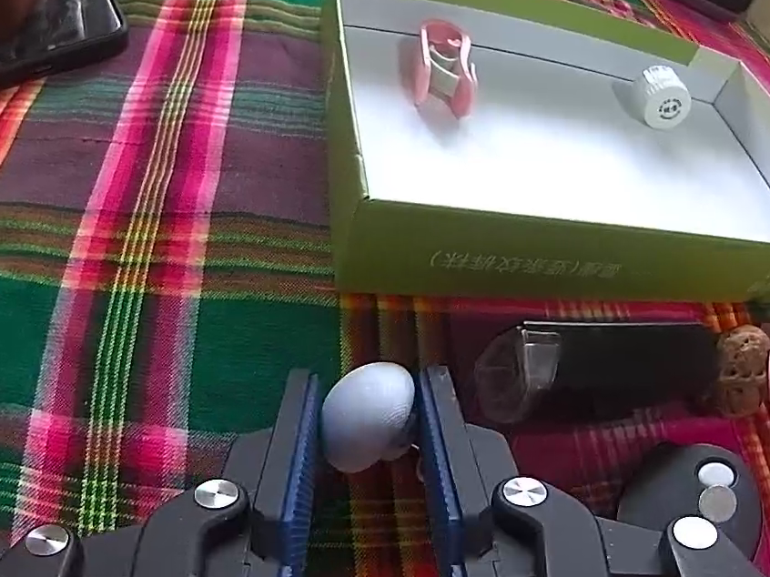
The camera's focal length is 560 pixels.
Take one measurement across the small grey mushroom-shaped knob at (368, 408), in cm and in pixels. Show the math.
Physical size ≈ 2.3 cm
Opposite edges: (368, 363), (368, 468)
Size in pixels = 468 - 363 = 105 px
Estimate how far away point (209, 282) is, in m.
0.145
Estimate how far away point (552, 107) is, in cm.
23.5
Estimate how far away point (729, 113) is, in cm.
27.5
